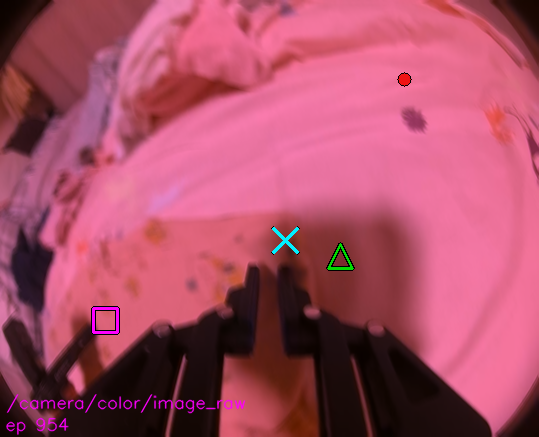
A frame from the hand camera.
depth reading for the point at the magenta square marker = 16.9 centimeters.
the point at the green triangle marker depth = 11.8 centimeters.
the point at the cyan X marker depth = 13.2 centimeters.
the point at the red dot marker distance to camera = 14.1 centimeters.
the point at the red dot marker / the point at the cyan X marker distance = 20.7 centimeters.
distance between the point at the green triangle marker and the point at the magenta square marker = 26.6 centimeters.
